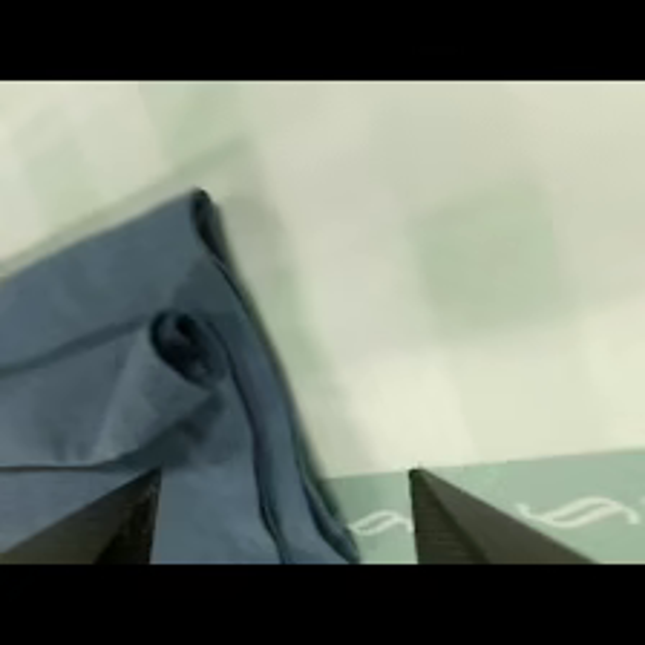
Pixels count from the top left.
the surface at 179,179 depth (from camera) (m): 0.25
farthest of the surface at 220,119 and the surface at 79,323: surface at 79,323
3D dist the surface at 79,323 to the surface at 390,286 (m): 0.14
distance camera to the surface at 384,151 (m): 0.20
the surface at 418,269 depth estimate (m): 0.20
the surface at 131,329 depth (from camera) (m): 0.28
the surface at 390,286 z-depth (m): 0.21
